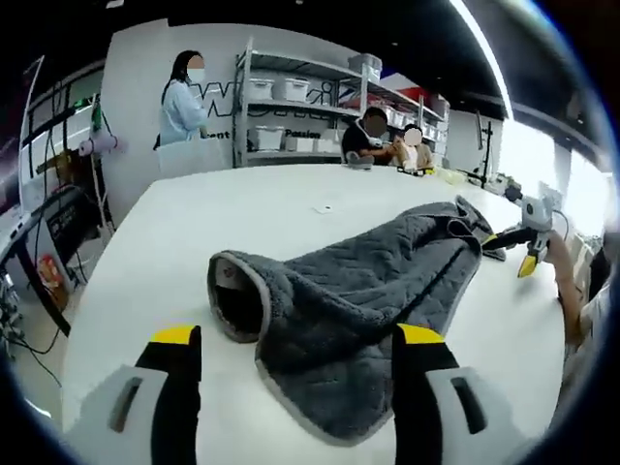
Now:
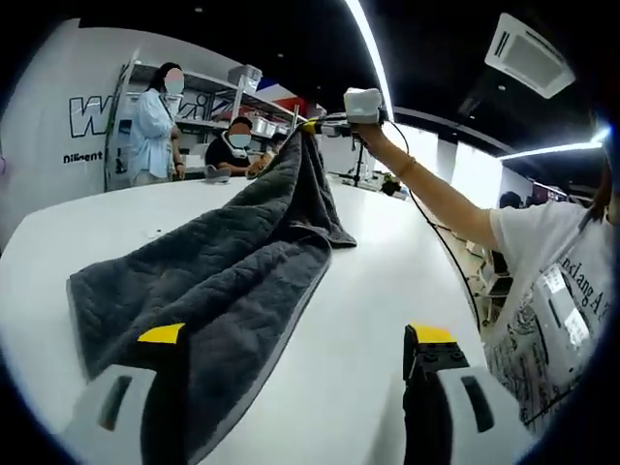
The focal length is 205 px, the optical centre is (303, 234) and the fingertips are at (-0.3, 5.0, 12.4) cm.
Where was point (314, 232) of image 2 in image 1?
[469, 232]
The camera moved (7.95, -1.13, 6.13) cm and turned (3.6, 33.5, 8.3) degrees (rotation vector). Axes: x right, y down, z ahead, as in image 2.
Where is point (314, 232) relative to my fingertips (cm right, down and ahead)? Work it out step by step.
In image 1: (469, 232)
Lens distortion: too large to triangulate
Depth ≈ 37.0 cm
Right of the camera ≈ 1.9 cm
Down from the camera ≈ -0.5 cm
Offset = (right, down, depth) - fingertips = (1.9, -0.5, 37.0) - (-0.3, 5.0, 12.4) = (2.2, -5.5, 24.6) cm
Would the fingertips close on that exact spot? no
